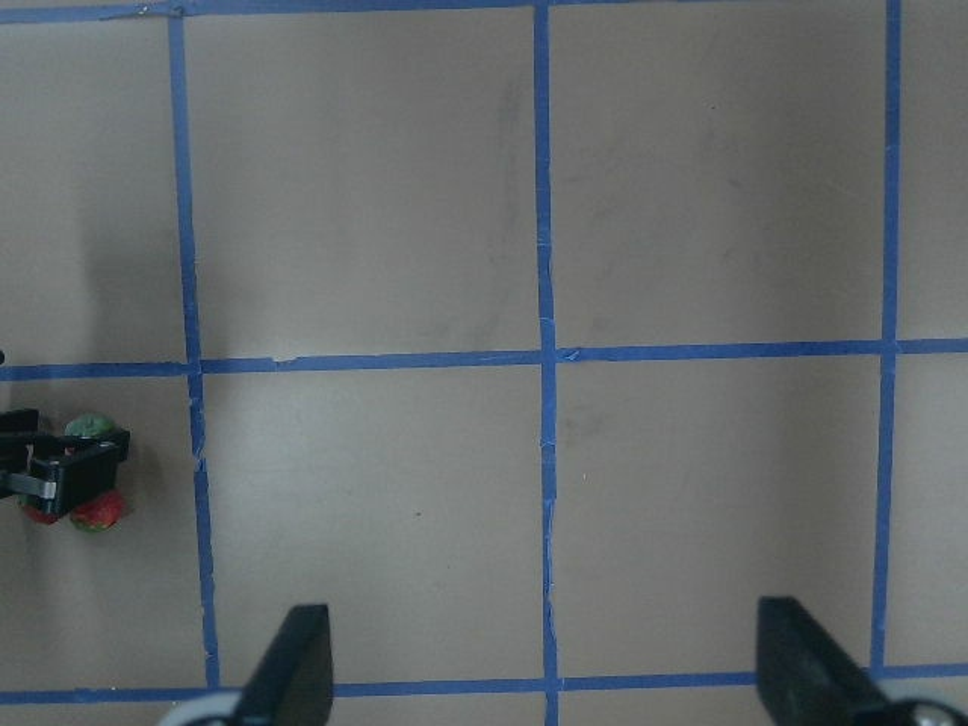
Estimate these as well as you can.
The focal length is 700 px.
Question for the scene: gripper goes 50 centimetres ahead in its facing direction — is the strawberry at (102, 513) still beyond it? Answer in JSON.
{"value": false}
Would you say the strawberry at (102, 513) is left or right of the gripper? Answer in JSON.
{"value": "left"}
